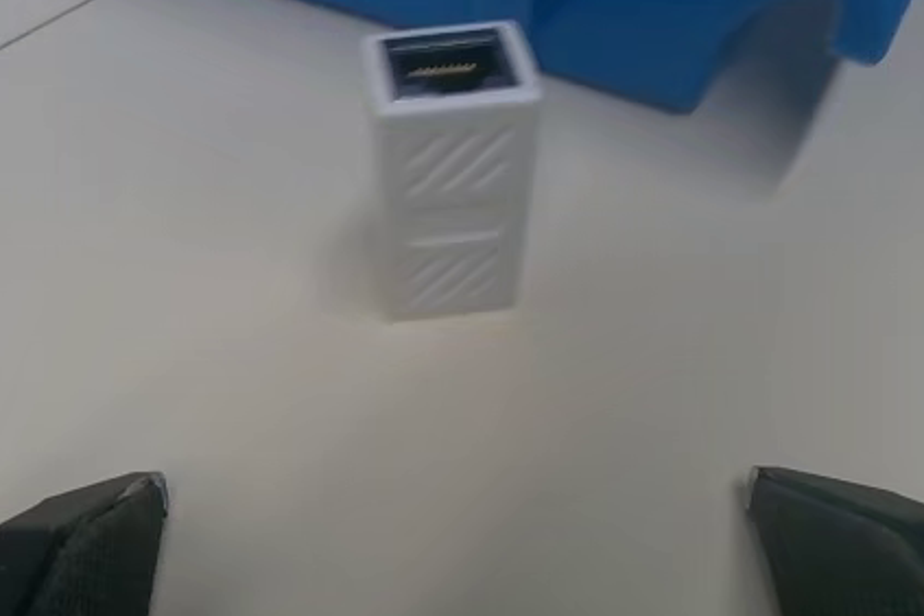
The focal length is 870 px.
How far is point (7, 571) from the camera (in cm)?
6.9
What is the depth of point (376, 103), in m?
0.102
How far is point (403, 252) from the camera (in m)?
0.116
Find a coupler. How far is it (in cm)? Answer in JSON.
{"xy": [448, 167], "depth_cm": 10.7}
